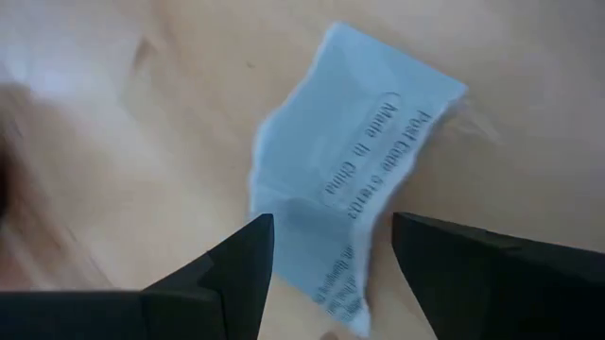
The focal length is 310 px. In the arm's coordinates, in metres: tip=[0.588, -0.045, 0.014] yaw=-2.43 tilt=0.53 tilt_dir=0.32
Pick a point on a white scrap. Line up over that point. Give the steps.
White scrap: pixel (352, 162)
Spot straight below the gripper: (336, 221)
Gap right in the picture ≈ 0.005 m
Gap up in the picture ≈ 0.022 m
Picture right, in the arm's axes = (cos(yaw), sin(yaw)) = (cos(-2.43), sin(-2.43)) = (-0.757, -0.653)
Picture up, in the arm's axes = (-sin(yaw), cos(yaw)) = (0.653, -0.757)
Move = gap right × picture right + gap up × picture up = 0.005 × (-0.757, -0.653) + 0.022 × (0.653, -0.757) = (0.011, -0.020) m
Target = tip + move = (0.588, -0.045) + (0.011, -0.020) = (0.599, -0.065) m
Length of the move = √(0.011² + (-0.020)²) = 0.023 m
Already lined up (within 0.02 m)? 0.023 ≥ 0.02, so no
